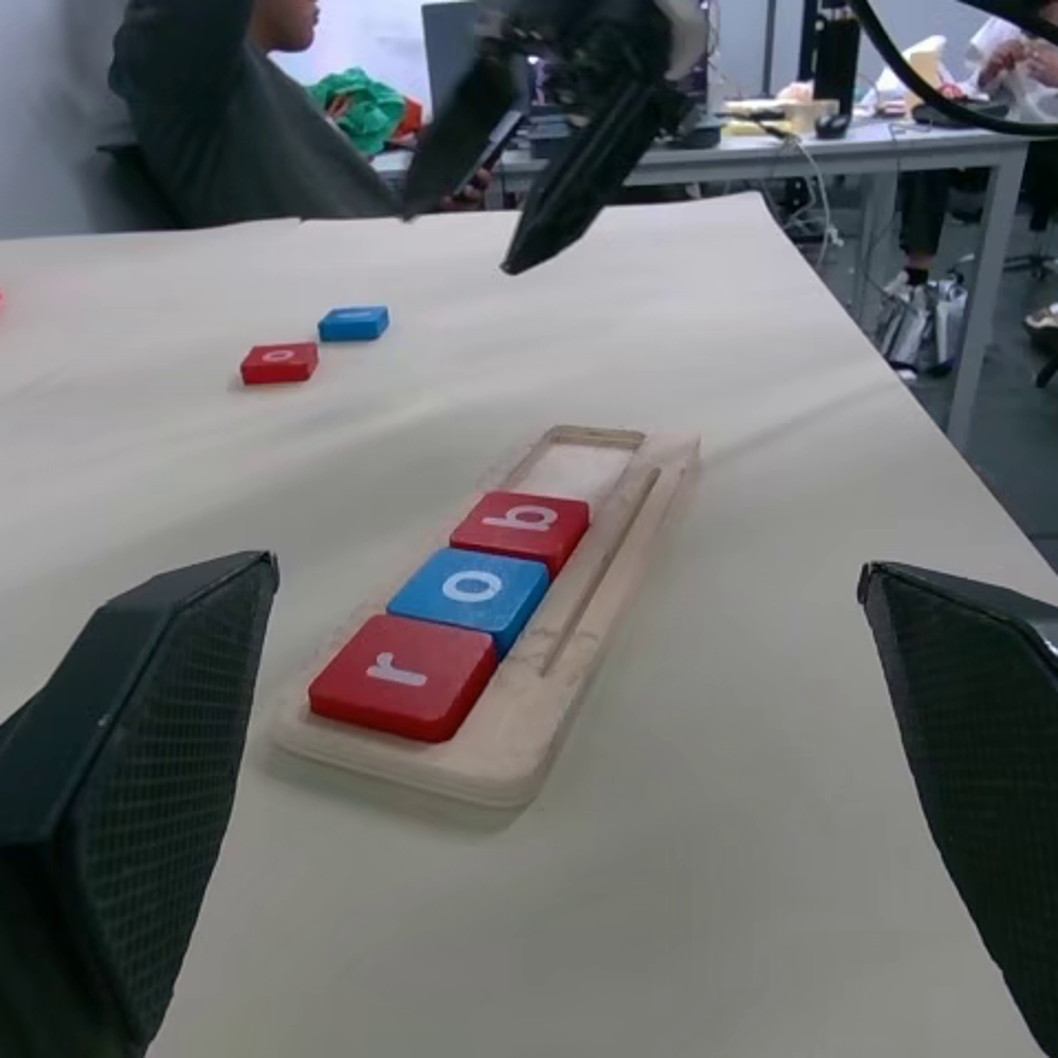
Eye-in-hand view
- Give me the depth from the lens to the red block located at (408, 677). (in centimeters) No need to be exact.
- Roughly 19 centimeters from the viewpoint.
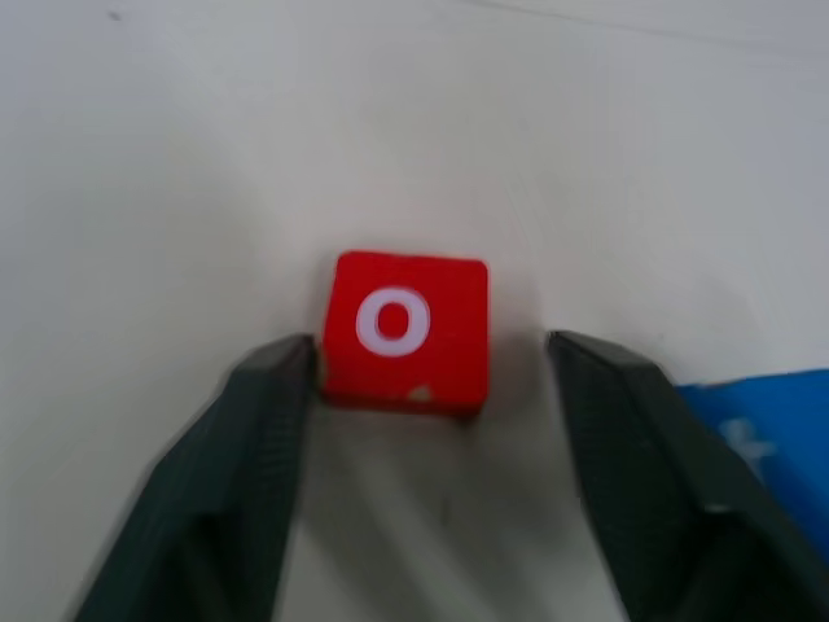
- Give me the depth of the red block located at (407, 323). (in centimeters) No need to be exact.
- Roughly 10 centimeters from the viewpoint.
